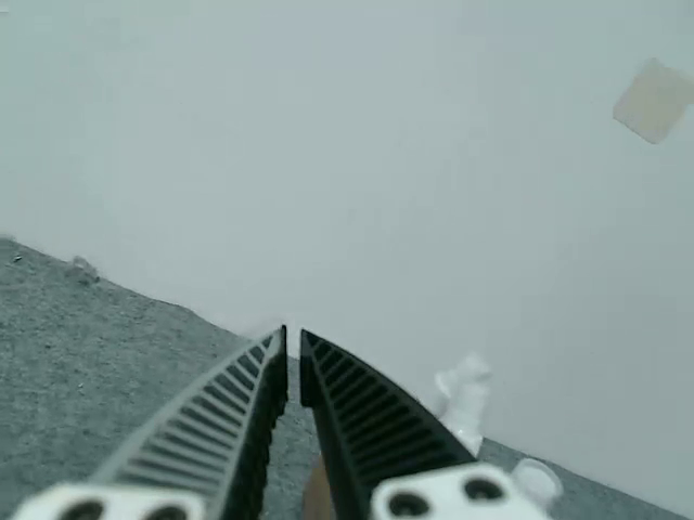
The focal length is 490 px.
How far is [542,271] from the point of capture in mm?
428

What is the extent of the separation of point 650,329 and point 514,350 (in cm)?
11.7

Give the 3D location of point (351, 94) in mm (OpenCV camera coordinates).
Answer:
(12, -124, 375)

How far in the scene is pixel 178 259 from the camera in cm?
43.2

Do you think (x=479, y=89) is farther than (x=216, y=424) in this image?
Yes

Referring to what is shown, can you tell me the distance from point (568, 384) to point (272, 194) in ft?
1.067

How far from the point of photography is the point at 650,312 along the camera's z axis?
431 mm

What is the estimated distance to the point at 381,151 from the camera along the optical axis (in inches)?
15.47

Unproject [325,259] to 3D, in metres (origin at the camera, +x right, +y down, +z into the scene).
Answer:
(-0.010, 0.002, 0.432)

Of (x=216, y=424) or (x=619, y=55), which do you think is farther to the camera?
(x=619, y=55)

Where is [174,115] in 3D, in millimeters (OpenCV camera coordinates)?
(-127, -112, 386)

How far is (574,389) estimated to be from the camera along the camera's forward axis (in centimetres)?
46.5

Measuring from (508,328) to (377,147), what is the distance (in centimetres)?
20.5

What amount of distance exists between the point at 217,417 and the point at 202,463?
0.47 inches

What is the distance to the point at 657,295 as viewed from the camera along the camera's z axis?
425 millimetres

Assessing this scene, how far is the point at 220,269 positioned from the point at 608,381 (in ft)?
1.219

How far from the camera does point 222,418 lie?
0.093 m

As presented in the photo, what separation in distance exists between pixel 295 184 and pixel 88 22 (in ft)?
0.628

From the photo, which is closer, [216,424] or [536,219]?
[216,424]

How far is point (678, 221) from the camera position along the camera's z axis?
398 mm

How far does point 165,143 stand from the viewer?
15.54 inches
